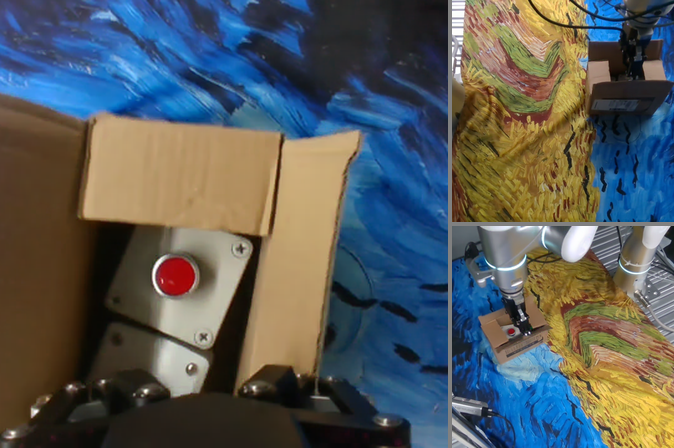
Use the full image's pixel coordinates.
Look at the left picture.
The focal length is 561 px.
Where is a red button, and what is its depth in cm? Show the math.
Position in the image: (174, 276)
Edge pixels: (152, 276), (198, 276)
Apparent size = 198 - 152 = 46 px
Actual size ≈ 2.8 cm
Distance = focal length × actual size / apparent size = 561 × 2.8 / 46 = 34.1 cm
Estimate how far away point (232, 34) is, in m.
0.437
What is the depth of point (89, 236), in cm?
33.4
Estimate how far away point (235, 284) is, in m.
0.344
